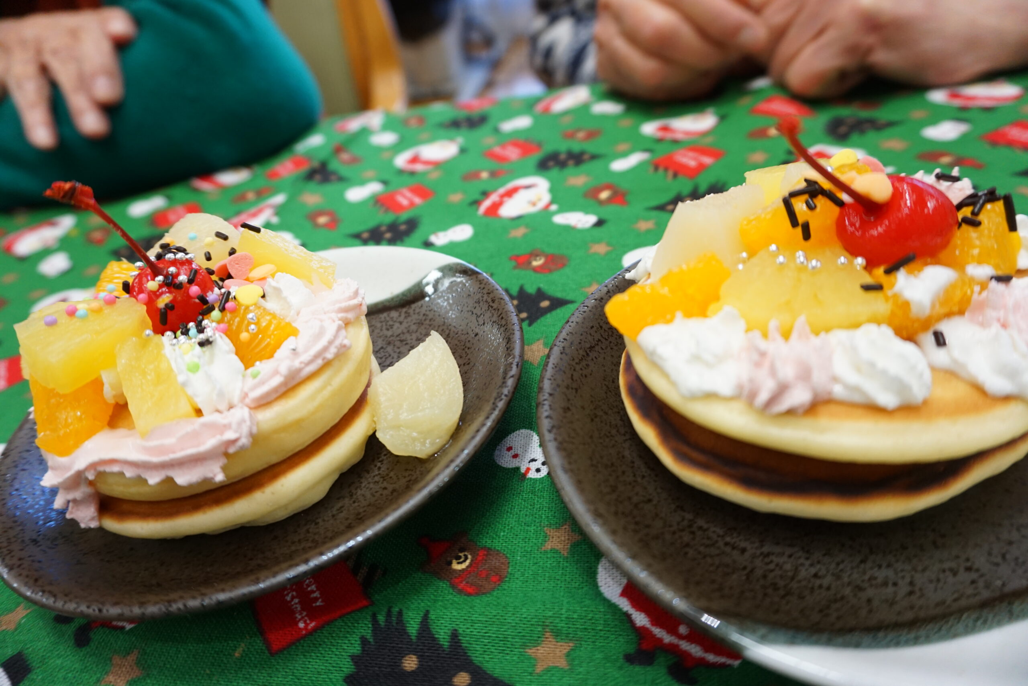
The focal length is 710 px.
[request] whats closer to the camera the golden brown pancake seen at <252, 488> or the pineapple chunk seen at <802, 293>
Reply in plain English.
[reply] Depth-wise, of the golden brown pancake seen at <252, 488> and the pineapple chunk seen at <802, 293>, the nearer is the pineapple chunk.
[request] whats closer to the camera the point at <1020, 344> or the pancake seen at <274, 424>
Reply in plain English.
[reply] Depth-wise, of the point at <1020, 344> and the pancake seen at <274, 424>, the nearer is the point at <1020, 344>.
[request] Please report the distance between the lens and the mandarin orange segment seen at <668, 296>. Reply in plain English.
[reply] The distance from the camera to the mandarin orange segment seen at <668, 296> is 6.2 inches.
[request] I want to know how far the maraschino cherry seen at <885, 220> is from the camera. Reply in plain English.
[reply] Relative to the camera, the maraschino cherry seen at <885, 220> sits at a depth of 5.9 inches.
